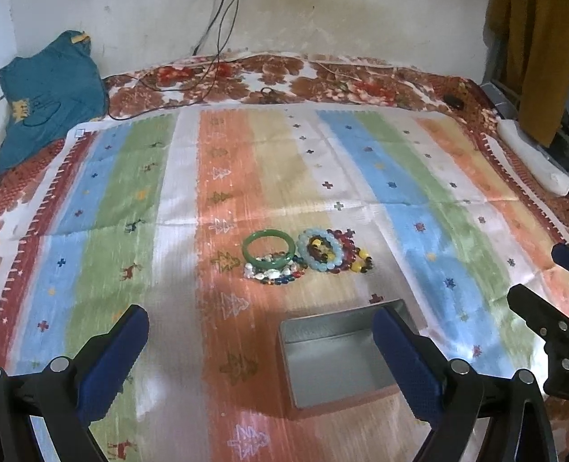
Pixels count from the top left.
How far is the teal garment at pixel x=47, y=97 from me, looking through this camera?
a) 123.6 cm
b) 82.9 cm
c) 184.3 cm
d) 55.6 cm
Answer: d)
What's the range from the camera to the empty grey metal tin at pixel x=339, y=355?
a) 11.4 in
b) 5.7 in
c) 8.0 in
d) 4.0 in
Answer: a)
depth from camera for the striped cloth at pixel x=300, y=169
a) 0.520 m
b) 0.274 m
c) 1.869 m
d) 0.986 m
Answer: a)
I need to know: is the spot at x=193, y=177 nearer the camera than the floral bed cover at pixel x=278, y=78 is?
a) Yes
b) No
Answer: a)
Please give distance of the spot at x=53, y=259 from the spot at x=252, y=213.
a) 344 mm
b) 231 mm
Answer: a)
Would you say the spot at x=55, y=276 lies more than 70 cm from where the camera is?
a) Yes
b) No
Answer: b)
